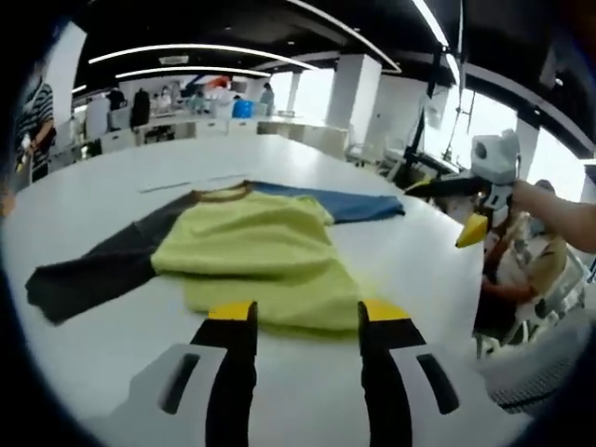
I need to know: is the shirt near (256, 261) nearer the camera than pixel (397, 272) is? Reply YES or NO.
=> YES
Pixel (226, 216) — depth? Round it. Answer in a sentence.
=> It's roughly 30 centimetres from the lens.
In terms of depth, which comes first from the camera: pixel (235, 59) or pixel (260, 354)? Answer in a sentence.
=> That's pixel (260, 354).
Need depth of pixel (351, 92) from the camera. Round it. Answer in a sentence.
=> I'd say 350 centimetres.
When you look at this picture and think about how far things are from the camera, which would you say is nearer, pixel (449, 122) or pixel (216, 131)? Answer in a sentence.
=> Pixel (216, 131) sits closer.
